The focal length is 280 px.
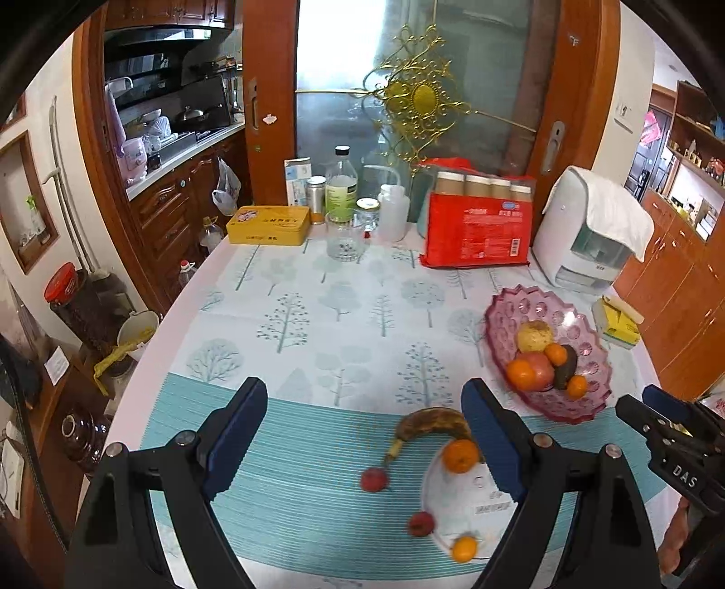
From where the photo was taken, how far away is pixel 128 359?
0.975m

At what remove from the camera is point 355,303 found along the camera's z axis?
1.618 ft

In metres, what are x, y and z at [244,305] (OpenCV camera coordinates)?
(-0.210, -0.003, 0.472)

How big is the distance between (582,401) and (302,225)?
2.116 ft

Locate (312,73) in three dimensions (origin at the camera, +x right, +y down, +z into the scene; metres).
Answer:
(-0.111, -0.541, 0.470)

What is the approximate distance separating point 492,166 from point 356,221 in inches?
15.51

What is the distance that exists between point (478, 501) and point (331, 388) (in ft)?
0.855

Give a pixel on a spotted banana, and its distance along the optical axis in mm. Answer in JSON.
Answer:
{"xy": [431, 422], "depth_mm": 326}

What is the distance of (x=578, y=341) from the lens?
414 mm

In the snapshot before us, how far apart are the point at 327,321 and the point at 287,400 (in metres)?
0.151

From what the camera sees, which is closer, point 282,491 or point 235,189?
point 282,491

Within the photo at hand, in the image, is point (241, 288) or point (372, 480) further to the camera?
point (241, 288)

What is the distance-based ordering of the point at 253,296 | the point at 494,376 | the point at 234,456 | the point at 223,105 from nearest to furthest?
the point at 234,456, the point at 494,376, the point at 253,296, the point at 223,105

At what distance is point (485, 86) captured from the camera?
1.481 ft

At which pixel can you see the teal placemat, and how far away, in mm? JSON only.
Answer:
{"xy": [295, 453], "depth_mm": 311}

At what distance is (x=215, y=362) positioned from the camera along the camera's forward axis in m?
0.388

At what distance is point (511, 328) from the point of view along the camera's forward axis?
45.0cm

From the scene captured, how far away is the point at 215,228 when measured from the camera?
155.7 centimetres

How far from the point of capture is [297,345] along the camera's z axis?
42.4cm
